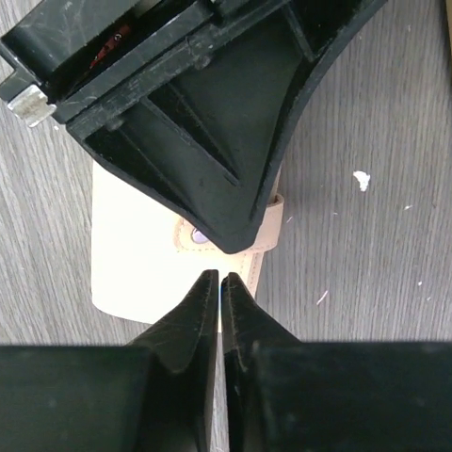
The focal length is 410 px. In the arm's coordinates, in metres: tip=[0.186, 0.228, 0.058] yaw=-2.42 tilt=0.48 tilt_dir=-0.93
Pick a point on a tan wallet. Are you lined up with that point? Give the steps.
Tan wallet: at (154, 253)
Going straight down, the gripper lands at: (214, 229)
Error right in the image ≈ -0.025 m
Error up in the image ≈ -0.002 m
Image right, in the arm's axes = (cos(yaw), sin(yaw)) = (cos(-2.42), sin(-2.42)) = (-0.751, -0.661)
Image up, in the arm's axes = (-sin(yaw), cos(yaw)) = (0.661, -0.751)
Move = error right · image right + error up · image up = -0.025 · (-0.751, -0.661) + (-0.002) · (0.661, -0.751) = (0.017, 0.018) m
New position = tip + move = (0.186, 0.228) + (0.017, 0.018) = (0.203, 0.246) m
Distance to move = √(0.017² + 0.018²) = 0.025 m
Lined up (within 0.02 m)? 0.025 ≥ 0.02, so no
